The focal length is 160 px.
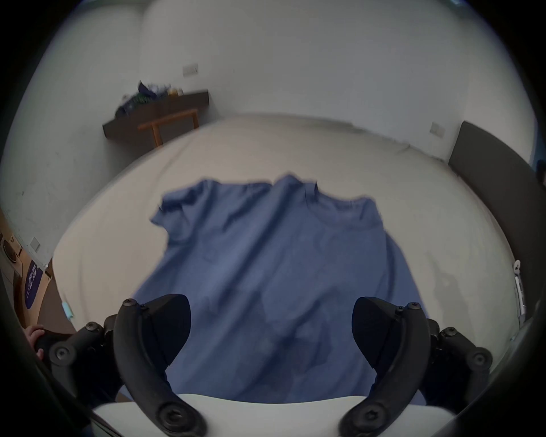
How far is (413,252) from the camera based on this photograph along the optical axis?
0.743 feet

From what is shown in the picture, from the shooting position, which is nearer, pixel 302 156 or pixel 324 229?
pixel 324 229

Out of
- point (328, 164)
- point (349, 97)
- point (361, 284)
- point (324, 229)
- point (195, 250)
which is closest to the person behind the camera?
point (361, 284)

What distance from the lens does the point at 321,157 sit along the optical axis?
490 mm

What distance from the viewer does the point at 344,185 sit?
14.61 inches

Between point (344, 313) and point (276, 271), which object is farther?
point (276, 271)

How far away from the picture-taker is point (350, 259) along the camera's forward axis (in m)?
0.214

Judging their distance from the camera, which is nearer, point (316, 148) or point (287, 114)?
point (316, 148)

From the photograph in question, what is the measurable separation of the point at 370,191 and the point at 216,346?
17.26 inches

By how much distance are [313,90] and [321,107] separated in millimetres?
147

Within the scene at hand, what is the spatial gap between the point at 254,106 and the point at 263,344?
1.431 m

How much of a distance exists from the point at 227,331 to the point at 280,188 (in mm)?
247

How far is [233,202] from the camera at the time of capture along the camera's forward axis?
0.948 ft

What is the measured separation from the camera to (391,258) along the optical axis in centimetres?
21.0

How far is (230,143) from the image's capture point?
564 millimetres

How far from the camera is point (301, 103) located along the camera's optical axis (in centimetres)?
101.9

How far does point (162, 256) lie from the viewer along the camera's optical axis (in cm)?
20.6

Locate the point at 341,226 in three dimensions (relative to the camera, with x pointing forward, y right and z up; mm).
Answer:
(261, 116, -11)

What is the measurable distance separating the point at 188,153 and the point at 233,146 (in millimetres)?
166

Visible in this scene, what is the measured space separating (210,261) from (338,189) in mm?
307

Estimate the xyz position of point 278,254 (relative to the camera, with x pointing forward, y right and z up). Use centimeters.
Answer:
(22.3, 0.7, -4.9)

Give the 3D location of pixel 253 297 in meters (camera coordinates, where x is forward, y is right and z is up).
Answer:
(0.177, -0.023, -0.092)

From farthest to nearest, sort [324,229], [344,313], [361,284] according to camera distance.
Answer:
[324,229] > [361,284] > [344,313]
